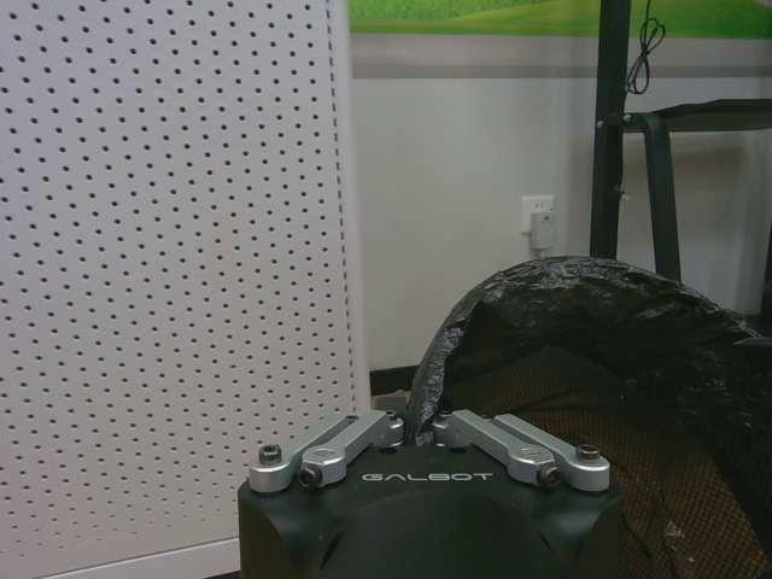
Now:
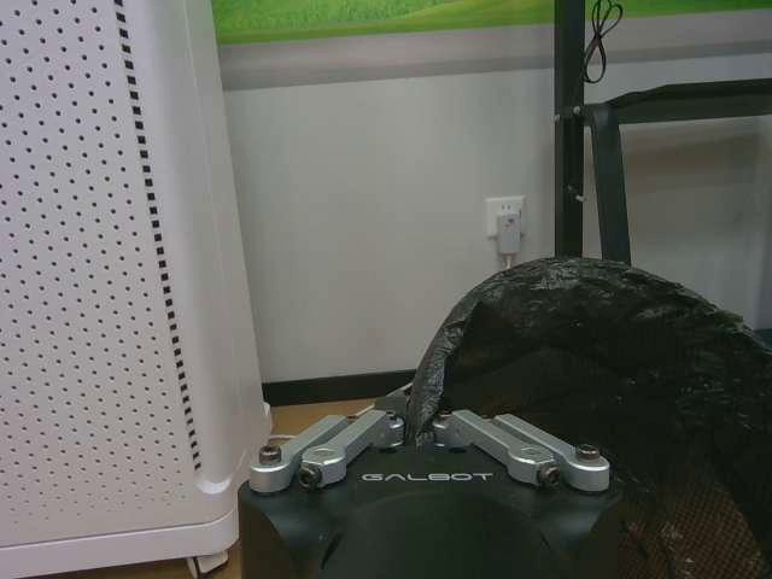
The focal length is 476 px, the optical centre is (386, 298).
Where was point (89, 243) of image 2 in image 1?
[274, 228]
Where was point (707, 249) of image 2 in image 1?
[700, 246]
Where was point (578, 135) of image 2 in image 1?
[620, 141]
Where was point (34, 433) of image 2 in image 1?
[195, 433]
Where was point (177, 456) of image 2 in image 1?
hidden
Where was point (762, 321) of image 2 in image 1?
[739, 309]
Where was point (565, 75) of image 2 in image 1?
[610, 85]
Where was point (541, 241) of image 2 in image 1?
[568, 239]
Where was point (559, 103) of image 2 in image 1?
[602, 110]
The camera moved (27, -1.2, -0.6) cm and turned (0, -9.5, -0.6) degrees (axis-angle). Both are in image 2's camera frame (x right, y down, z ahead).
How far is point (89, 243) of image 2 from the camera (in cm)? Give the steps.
In image 1: (274, 228)
Lens distortion: small
Corrected for the turn = (274, 228) rotated by (0, 9.5, 0.6) degrees = (356, 229)
Disparity in x = 356 - 89 = 267 px
Pixels from centre = 356 - 386 = -30 px
Depth = (focal length * move right - pixels from centre * move ahead) / disparity = (476 * 27 - (-30) * (-0.6)) / 267 = (12852 - 18) / 267 = 12834 / 267 = 48.1 cm
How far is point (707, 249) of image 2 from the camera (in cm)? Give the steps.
In image 1: (700, 246)
Lens distortion: small
Corrected for the turn = (700, 246) rotated by (0, 9.5, 0.6) degrees = (829, 243)
Disparity in x = 829 - 707 = 122 px
Pixels from centre = 829 - 386 = 443 px
Depth = (focal length * move right - pixels from centre * move ahead) / disparity = (476 * 27 - 443 * (-0.6)) / 122 = (12852 - (-265.8)) / 122 = 13117.8 / 122 = 107.5 cm
